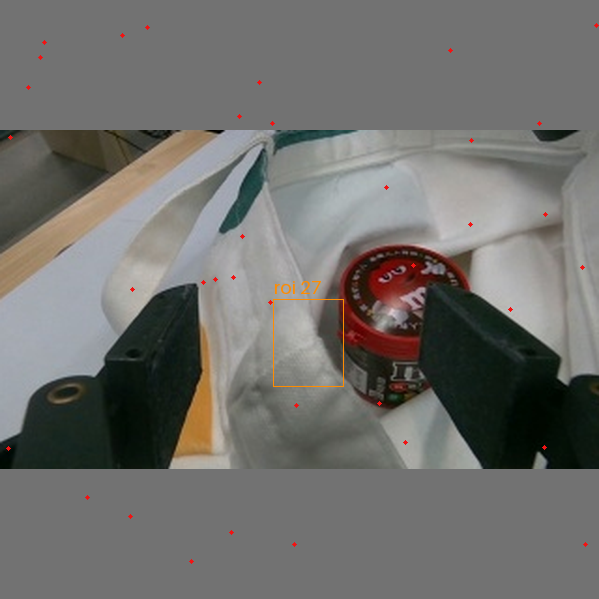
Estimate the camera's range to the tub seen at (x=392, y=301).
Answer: 203 millimeters
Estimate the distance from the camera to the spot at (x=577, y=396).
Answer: 67 millimeters
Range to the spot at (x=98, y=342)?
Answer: 297 millimeters
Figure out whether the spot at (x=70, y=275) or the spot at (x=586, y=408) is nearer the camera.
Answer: the spot at (x=586, y=408)
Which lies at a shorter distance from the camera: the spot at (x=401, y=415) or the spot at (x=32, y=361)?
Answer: the spot at (x=401, y=415)
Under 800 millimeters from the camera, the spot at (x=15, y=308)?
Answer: yes
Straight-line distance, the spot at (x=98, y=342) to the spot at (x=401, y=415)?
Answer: 221 millimeters
